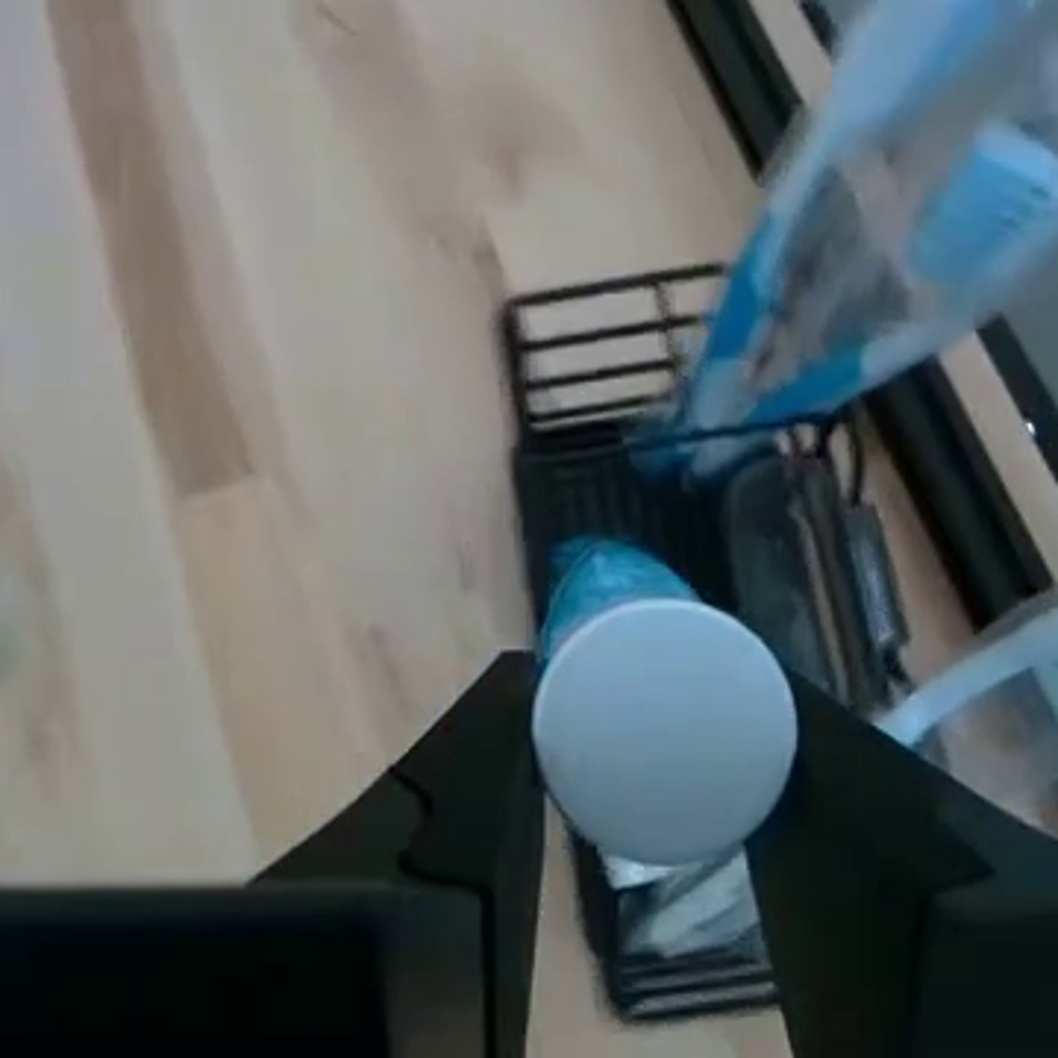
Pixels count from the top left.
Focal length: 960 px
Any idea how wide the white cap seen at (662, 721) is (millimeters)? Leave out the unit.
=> 23
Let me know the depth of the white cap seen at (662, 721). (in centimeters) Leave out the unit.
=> 7.9
